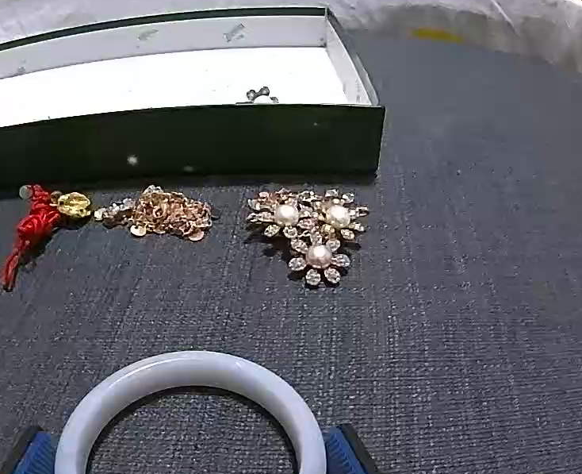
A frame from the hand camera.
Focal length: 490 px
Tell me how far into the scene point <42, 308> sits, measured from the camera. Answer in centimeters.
Approximately 16.1 cm

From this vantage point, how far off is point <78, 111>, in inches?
Approximately 11.8 in

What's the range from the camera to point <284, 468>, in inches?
Approximately 4.7 in

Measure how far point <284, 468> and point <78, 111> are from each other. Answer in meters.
Approximately 0.271 m

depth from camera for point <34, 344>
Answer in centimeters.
Approximately 14.7 cm

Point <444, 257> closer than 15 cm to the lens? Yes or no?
No

